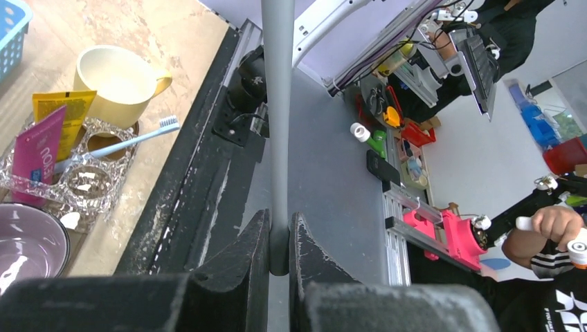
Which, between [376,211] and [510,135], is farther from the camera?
[510,135]

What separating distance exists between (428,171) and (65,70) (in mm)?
2868

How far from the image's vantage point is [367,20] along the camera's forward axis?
745mm

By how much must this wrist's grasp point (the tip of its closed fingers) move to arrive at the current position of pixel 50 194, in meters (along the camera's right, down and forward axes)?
(-0.220, 0.001, 0.123)

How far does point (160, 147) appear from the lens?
0.480 metres

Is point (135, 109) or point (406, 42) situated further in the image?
point (406, 42)

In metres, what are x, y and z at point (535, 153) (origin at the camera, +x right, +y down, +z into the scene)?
(1.792, -0.101, 2.224)

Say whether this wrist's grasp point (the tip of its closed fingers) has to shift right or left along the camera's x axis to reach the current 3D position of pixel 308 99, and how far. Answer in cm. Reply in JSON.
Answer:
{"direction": "right", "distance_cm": 3.7}

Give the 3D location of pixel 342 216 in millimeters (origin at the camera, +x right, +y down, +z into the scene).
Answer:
(104, 111, 681)

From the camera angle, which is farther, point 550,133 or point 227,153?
point 550,133

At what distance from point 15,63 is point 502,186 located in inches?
107.69

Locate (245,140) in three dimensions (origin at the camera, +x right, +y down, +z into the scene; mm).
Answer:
(-102, -54, 590)

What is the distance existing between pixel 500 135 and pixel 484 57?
86.30 inches

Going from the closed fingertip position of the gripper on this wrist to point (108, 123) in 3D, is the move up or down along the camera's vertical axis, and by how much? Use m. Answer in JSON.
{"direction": "up", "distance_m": 0.074}

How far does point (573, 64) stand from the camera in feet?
7.772

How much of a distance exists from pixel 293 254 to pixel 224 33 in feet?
2.387

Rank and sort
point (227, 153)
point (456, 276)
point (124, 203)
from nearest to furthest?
point (124, 203), point (227, 153), point (456, 276)

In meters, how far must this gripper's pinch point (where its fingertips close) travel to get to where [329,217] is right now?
0.515

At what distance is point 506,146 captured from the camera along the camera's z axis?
2392 mm

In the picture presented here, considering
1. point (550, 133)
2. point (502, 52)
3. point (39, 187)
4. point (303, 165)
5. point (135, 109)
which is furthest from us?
point (550, 133)

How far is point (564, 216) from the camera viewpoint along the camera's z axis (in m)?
0.680

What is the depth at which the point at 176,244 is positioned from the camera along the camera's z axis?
0.428m

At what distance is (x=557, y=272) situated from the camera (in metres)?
0.736

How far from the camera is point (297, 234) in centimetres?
10.7

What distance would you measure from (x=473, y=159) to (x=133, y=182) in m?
2.749

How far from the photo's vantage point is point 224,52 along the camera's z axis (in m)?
0.679

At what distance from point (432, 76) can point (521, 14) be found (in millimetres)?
414
